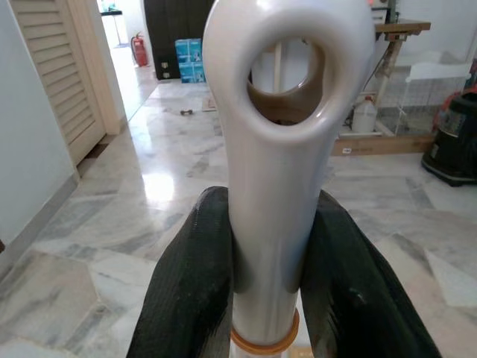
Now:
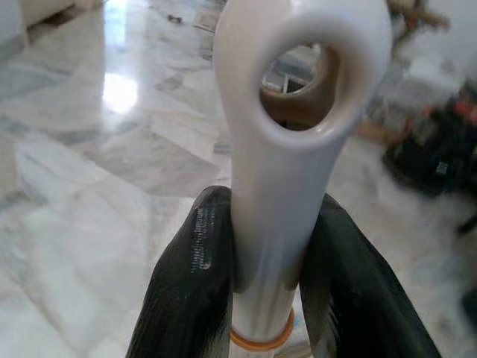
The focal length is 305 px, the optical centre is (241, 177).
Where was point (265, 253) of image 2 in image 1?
moved
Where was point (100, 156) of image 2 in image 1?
[158, 253]
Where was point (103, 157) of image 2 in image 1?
[161, 254]
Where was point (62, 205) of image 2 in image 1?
[138, 309]
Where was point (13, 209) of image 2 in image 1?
[99, 326]
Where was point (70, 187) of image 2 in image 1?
[140, 290]
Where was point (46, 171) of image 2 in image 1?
[118, 282]
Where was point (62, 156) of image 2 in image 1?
[127, 264]
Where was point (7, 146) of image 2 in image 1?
[82, 270]
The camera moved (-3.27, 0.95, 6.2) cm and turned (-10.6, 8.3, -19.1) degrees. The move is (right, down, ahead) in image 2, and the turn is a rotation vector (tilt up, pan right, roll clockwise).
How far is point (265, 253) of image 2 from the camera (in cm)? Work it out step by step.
In image 1: it moved, so can't triangulate
Depth by eye ≈ 7.2 cm
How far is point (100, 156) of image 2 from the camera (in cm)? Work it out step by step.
In image 1: (158, 253)
Lens distortion: small
With the camera's turn undone = (158, 253) rotated by (10.6, -8.3, 19.1) degrees = (99, 159)
Disparity in y = 159 - 156 = 3 px, too small to triangulate
Depth by eye ≈ 105.6 cm
